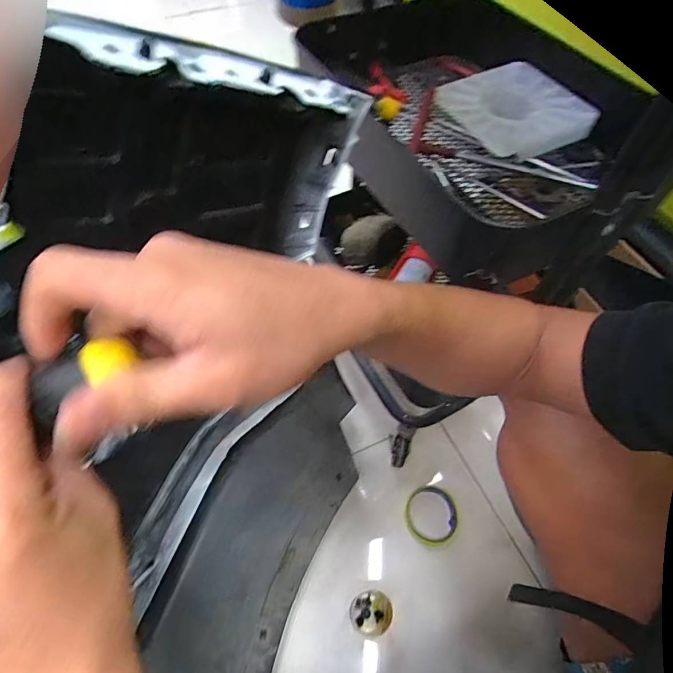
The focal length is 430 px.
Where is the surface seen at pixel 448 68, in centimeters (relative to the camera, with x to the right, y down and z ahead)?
(17.0, -40.7, 65.4)

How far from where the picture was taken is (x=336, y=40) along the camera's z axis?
606mm

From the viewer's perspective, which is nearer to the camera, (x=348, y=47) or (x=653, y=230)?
(x=348, y=47)

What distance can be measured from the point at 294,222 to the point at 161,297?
320mm

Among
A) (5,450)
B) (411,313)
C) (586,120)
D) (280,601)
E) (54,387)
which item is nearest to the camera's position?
(5,450)

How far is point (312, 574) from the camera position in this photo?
659 millimetres

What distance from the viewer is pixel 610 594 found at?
0.384m

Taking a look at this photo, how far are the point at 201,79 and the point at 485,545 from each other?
0.720 meters

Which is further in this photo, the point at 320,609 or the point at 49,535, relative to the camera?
the point at 320,609

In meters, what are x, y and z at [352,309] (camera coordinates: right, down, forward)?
(0.008, -0.014, 0.218)

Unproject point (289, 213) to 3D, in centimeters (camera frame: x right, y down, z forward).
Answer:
(-5.0, -13.1, 46.1)

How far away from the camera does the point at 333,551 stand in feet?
2.219

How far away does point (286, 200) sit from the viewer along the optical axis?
44.5 centimetres

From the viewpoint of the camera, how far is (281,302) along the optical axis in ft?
0.638

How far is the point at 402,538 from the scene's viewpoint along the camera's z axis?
0.691m

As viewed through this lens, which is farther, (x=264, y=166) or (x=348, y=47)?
(x=348, y=47)

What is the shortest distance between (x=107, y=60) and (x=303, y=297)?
0.188m

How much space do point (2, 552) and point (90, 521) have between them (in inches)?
1.70

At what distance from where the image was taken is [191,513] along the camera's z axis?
64.2 centimetres

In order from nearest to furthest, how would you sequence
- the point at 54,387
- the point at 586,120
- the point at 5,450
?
the point at 5,450 → the point at 54,387 → the point at 586,120

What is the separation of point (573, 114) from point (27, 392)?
24.29 inches

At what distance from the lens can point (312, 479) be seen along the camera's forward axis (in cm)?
66.5

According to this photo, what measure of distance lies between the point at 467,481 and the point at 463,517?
0.192ft
